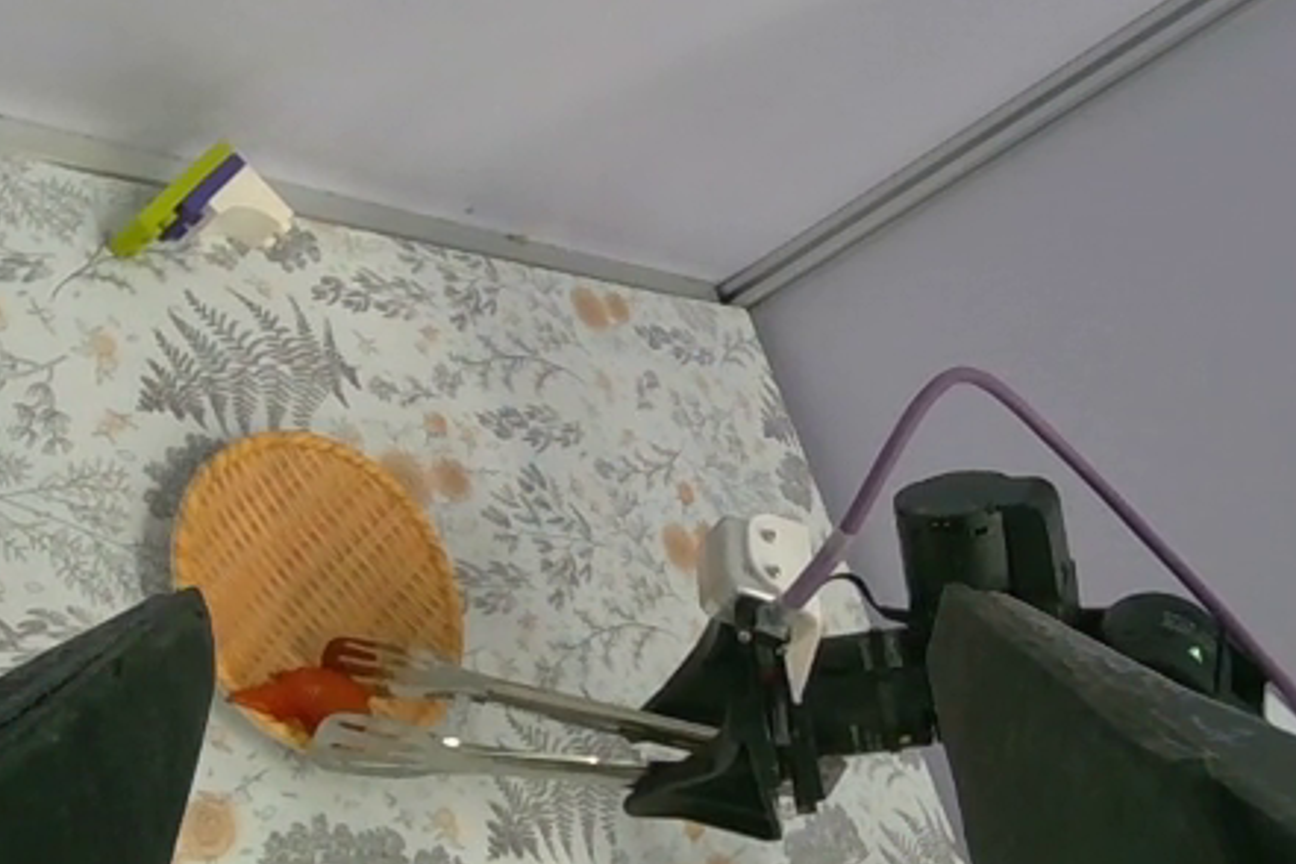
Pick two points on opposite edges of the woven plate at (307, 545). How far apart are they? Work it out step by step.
True size ≈ 11.4 cm
Edge pixels: (293, 433), (325, 642)
Apparent size = √((325 − 293)² + (642 − 433)²) = 211 px
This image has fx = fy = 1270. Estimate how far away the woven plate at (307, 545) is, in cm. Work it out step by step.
Depth = focal length × true size ÷ apparent size = 1270 × 11.4 ÷ 211 = 68.6 cm
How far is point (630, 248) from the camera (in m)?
1.070
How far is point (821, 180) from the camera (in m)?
1.068
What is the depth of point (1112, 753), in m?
0.098
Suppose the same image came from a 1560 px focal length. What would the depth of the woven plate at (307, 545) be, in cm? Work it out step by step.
Depth = focal length × true size ÷ apparent size = 1560 × 11.4 ÷ 211 = 84.3 cm
